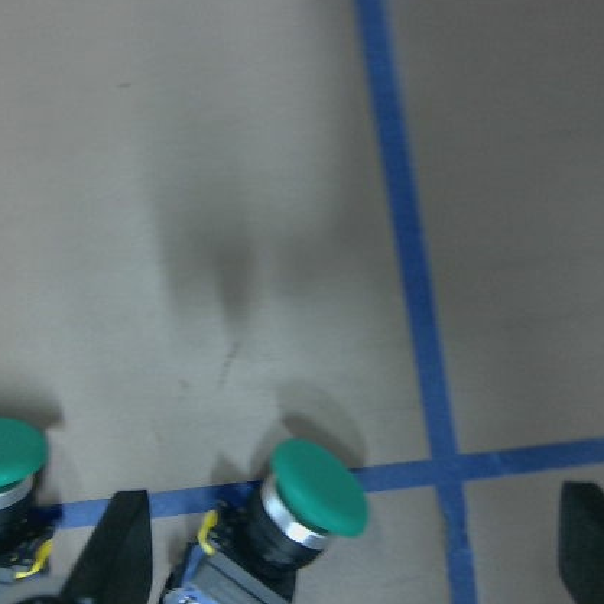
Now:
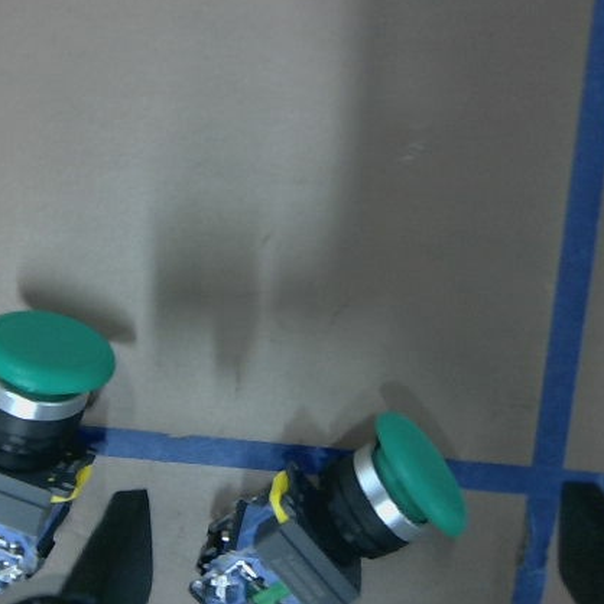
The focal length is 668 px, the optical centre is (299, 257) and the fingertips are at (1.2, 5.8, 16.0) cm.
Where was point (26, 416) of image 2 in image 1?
out of view
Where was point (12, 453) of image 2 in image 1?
out of view
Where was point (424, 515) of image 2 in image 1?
[323, 526]
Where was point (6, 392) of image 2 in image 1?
out of view
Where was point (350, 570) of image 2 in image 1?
[283, 583]
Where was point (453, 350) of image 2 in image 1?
[335, 372]
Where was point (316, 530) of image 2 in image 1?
[244, 556]
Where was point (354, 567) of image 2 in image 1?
[287, 579]
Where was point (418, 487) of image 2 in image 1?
[312, 505]
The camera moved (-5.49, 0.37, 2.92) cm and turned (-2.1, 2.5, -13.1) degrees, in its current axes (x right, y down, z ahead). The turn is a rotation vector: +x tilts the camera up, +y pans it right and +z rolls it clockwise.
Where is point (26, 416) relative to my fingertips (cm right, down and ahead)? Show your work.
Match in image 1: out of view, so can't triangulate
Estimated depth ≈ 18.1 cm
Right of the camera = (x - centre x) × depth / focal length = (26 - 299) × 18.1 / 668 = -7.4 cm
Down from the camera = (y - centre y) × depth / focal length = (416 - 257) × 18.1 / 668 = 4.3 cm
Offset = (right, down, depth) - fingertips = (-7.4, 4.3, 18.1) - (1.2, 5.8, 16.0) = (-8.6, -1.5, 2.1) cm
If I closed now, would that point be between the fingertips? no
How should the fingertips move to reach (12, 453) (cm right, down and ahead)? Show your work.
Match in image 1: out of view, so can't triangulate
Estimated depth ≈ 18.4 cm
Right of the camera = (x - centre x) × depth / focal length = (12 - 299) × 18.4 / 668 = -7.9 cm
Down from the camera = (y - centre y) × depth / focal length = (453 - 257) × 18.4 / 668 = 5.4 cm
Offset = (right, down, depth) - fingertips = (-7.9, 5.4, 18.4) - (1.2, 5.8, 16.0) = (-9.1, -0.4, 2.4) cm
If I closed now, would that point be between the fingertips? no
